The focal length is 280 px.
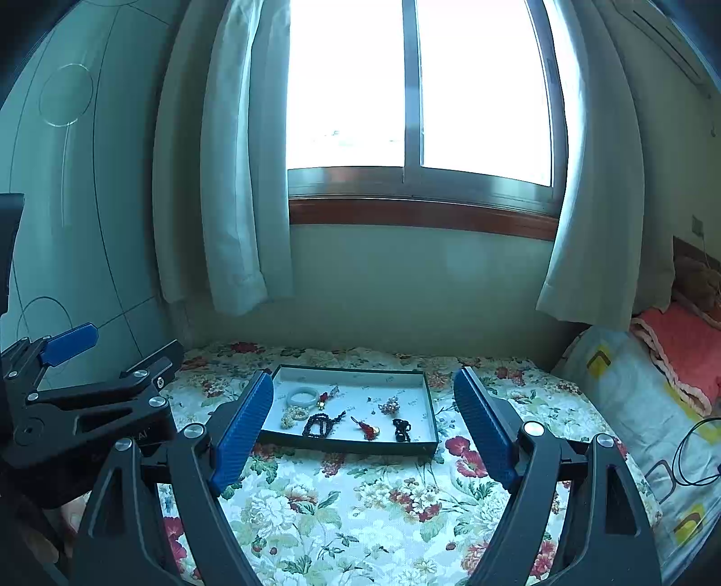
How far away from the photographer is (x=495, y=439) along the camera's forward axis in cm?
7.8

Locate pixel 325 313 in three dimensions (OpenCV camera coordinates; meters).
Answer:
(-0.112, 0.033, 0.808)

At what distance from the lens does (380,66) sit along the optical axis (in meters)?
0.651

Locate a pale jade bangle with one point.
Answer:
(303, 396)

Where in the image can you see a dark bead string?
(318, 425)

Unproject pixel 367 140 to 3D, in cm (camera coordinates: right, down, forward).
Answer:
(1.3, -50.6, 76.3)

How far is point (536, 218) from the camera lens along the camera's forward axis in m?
0.660

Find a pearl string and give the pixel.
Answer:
(292,415)

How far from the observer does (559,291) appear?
1.843ft

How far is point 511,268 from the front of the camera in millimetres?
725

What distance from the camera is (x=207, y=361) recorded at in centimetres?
68.1

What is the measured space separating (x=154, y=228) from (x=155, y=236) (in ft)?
0.079

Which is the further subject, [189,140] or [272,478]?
[189,140]

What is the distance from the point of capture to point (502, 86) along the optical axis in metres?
0.626

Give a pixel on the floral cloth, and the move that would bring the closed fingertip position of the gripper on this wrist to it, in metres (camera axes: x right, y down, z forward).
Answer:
[383,509], offset (0.027, 0.257, 0.180)

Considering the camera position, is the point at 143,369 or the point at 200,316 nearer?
the point at 143,369

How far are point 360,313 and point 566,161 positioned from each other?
0.874 metres

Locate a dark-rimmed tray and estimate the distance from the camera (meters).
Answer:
(342, 443), 0.403 meters

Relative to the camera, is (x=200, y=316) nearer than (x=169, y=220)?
No

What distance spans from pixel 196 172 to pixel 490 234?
852 millimetres

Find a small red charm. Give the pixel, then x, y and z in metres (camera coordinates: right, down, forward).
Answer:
(369, 431), at (0.010, 0.230, 0.453)

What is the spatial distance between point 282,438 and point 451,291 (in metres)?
0.583

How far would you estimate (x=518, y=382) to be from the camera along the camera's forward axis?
599 millimetres
